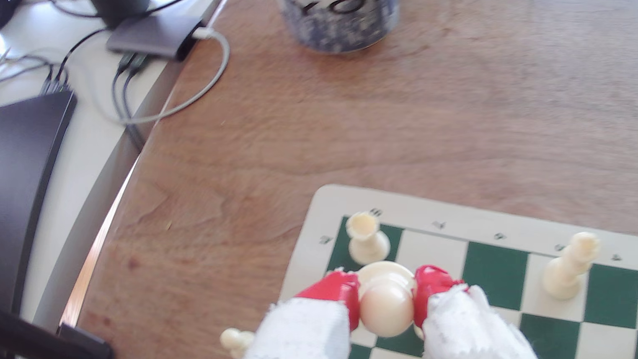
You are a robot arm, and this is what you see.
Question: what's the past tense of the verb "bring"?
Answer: The past tense of "bring" is "brought".

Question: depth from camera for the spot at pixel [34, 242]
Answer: About 35.9 centimeters.

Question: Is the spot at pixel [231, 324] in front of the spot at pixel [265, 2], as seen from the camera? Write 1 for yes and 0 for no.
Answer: 1

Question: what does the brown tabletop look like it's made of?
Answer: Wood

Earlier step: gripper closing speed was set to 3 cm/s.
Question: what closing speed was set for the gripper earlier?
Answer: The gripper closing speed was set to 3 cm/s.

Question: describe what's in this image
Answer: A gripper with red and white fingers holds a cream chess piece over a green-and-white board on a wooden table, with other cream pieces nearby and some electronics and cables on the left.

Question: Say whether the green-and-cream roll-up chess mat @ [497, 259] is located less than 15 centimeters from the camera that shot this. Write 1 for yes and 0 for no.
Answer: 0

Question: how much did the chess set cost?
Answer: Can't tell from the photo

